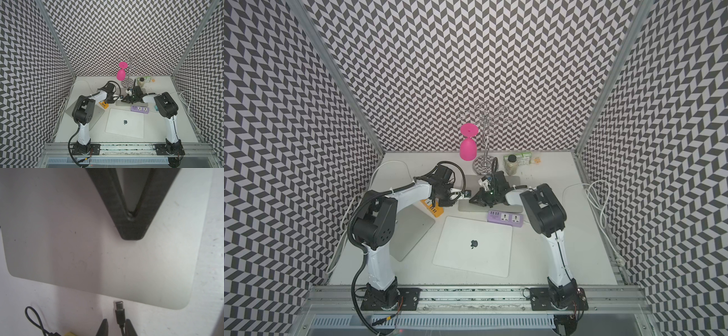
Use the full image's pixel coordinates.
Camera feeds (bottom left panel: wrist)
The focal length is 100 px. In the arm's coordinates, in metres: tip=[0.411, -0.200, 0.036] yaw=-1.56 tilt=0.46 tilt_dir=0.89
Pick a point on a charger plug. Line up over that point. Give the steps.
Charger plug: at (120, 311)
Where the gripper would land: (114, 308)
Offset right in the image: about 0.007 m
Offset up in the image: about 0.000 m
Image right, in the arm's axes = (cos(yaw), sin(yaw)) = (cos(-1.56), sin(-1.56)) = (0.011, -1.000)
Image up, in the arm's axes = (-sin(yaw), cos(yaw)) = (1.000, 0.011)
Move = offset right * image right + offset up * image up = 0.007 * (0.011, -1.000) + 0.000 * (1.000, 0.011) = (0.000, -0.007) m
Target = tip + move = (0.411, -0.200) + (0.000, -0.007) = (0.411, -0.207) m
Length of the move = sqrt(0.000^2 + (-0.007)^2) = 0.007 m
Already lined up (within 0.02 m)? 0.007 < 0.02, so yes
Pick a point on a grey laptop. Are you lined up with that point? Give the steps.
Grey laptop: at (83, 242)
Where the gripper would land: (114, 308)
Offset right in the image: about -0.028 m
Offset up in the image: about 0.064 m
Image right, in the arm's axes = (cos(yaw), sin(yaw)) = (cos(-1.56), sin(-1.56)) = (0.011, -1.000)
Image up, in the arm's axes = (-sin(yaw), cos(yaw)) = (1.000, 0.011)
Move = offset right * image right + offset up * image up = -0.028 * (0.011, -1.000) + 0.064 * (1.000, 0.011) = (0.064, 0.029) m
Target = tip + move = (0.411, -0.200) + (0.064, 0.029) = (0.475, -0.171) m
Length of the move = sqrt(0.064^2 + 0.029^2) = 0.070 m
Lined up (within 0.02 m)? 0.070 >= 0.02, so no
